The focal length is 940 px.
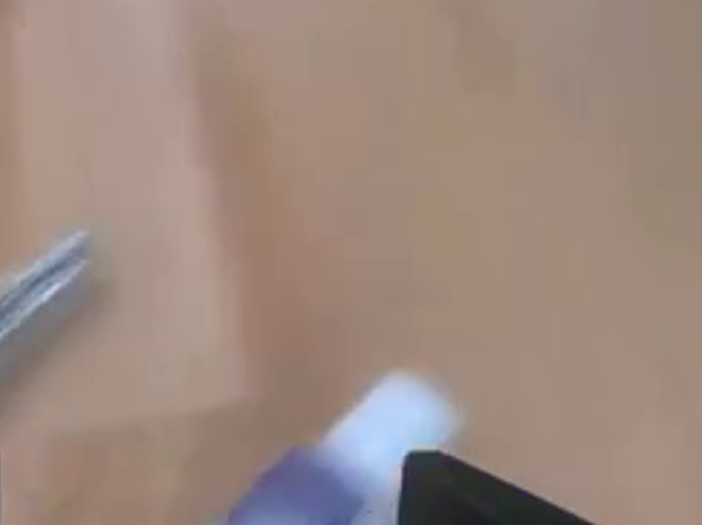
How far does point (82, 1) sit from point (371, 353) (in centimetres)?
13.6

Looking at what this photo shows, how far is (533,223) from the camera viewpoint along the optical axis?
20.6 cm

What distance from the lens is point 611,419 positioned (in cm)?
18.0

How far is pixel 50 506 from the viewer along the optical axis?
0.549 ft

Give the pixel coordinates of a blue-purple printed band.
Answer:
(296, 512)

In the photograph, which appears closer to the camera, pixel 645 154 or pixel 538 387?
pixel 538 387

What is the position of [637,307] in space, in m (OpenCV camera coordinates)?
(0.052, 0.009, 0.194)

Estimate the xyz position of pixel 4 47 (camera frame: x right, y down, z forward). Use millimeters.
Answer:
(-93, -59, 244)

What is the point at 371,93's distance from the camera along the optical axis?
0.229 meters

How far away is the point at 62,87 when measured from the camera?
234 mm

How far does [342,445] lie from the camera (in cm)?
15.5

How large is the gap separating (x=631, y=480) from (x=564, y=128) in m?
0.082

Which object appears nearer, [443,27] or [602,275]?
[602,275]

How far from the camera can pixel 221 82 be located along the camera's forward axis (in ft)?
0.765

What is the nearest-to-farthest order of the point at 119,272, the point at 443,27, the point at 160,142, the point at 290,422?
the point at 290,422 < the point at 119,272 < the point at 160,142 < the point at 443,27

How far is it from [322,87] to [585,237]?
7.0 centimetres

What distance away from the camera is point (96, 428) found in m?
0.177
